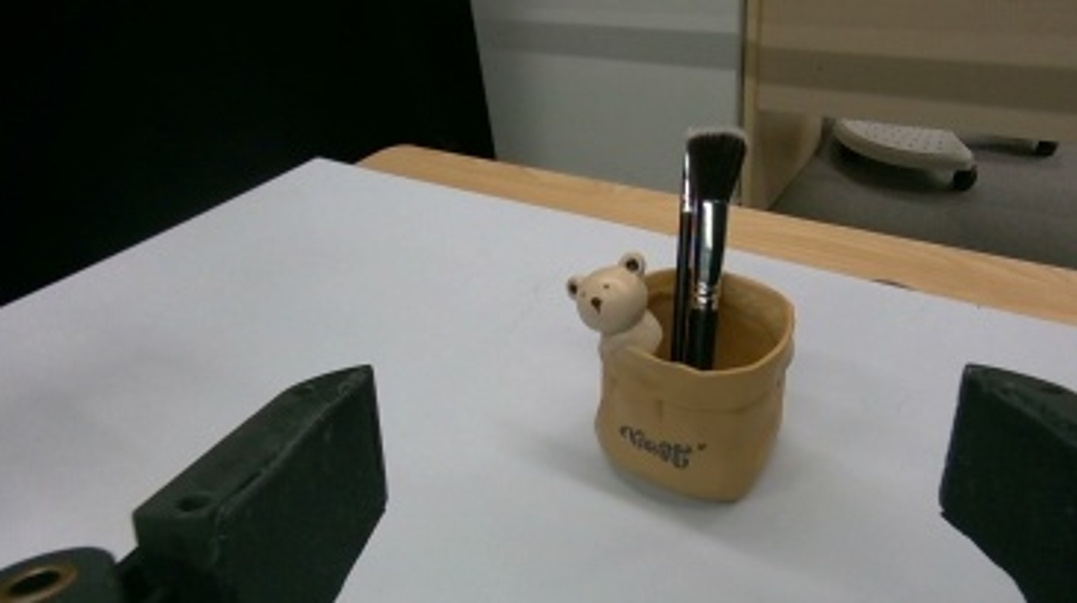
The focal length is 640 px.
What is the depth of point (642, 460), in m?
0.270
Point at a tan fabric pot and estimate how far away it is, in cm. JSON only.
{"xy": [687, 425], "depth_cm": 24.5}
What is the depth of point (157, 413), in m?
0.357
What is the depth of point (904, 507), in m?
0.266
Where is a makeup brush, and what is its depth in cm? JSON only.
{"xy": [716, 148], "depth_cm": 26.0}
